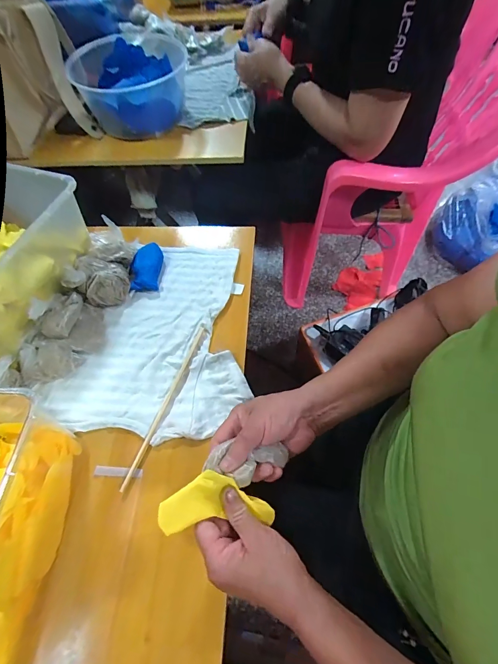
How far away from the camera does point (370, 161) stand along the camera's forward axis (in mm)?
642

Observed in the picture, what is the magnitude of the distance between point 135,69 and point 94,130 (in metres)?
0.161

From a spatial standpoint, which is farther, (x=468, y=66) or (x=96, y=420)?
(x=468, y=66)

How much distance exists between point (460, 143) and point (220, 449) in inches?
34.24

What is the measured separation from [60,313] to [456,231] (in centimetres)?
121.4

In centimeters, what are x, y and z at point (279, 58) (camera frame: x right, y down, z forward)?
(5.9, -52.3, 60.9)

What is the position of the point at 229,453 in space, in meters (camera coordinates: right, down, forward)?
(-0.020, 0.122, 0.319)

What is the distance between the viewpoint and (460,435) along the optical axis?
21.8cm

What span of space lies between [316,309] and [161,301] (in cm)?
66.9

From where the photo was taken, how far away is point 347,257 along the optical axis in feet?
3.810

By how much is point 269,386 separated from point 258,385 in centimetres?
3.5

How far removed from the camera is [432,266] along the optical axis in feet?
3.663

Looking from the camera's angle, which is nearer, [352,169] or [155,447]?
[155,447]

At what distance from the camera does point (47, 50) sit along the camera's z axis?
0.570 m

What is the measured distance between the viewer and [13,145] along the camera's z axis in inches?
24.98

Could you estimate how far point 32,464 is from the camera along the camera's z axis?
370 millimetres

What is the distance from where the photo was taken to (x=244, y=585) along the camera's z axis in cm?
26.4

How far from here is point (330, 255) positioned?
1172 millimetres

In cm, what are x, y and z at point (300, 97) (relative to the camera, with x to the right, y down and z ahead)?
(9.6, -44.0, 59.8)

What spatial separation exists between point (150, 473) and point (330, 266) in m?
0.967

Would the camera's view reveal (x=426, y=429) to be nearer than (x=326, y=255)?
Yes

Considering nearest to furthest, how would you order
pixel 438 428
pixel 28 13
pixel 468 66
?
pixel 438 428 < pixel 28 13 < pixel 468 66

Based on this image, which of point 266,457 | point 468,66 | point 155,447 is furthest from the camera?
point 468,66
